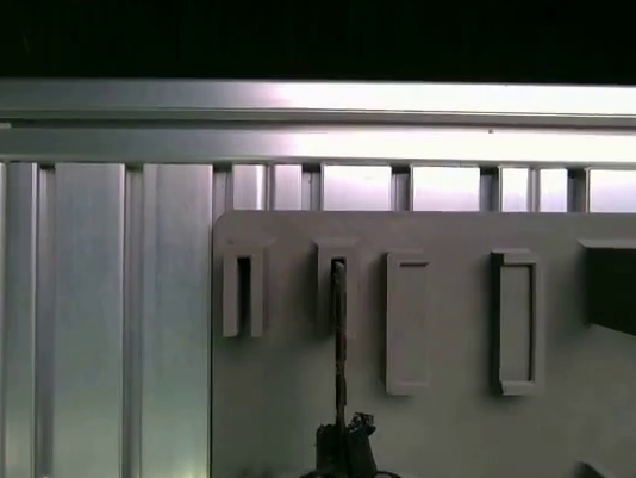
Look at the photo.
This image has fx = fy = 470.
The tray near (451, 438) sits 20.5 centimetres from the camera.
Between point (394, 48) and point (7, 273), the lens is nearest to point (7, 273).
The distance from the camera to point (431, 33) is 98.5 centimetres.
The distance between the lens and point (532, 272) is 19.4 centimetres.
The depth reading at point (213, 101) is 20.5 centimetres.
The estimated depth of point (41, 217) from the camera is 20.6 centimetres.
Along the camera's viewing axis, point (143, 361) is 20.6 centimetres out.
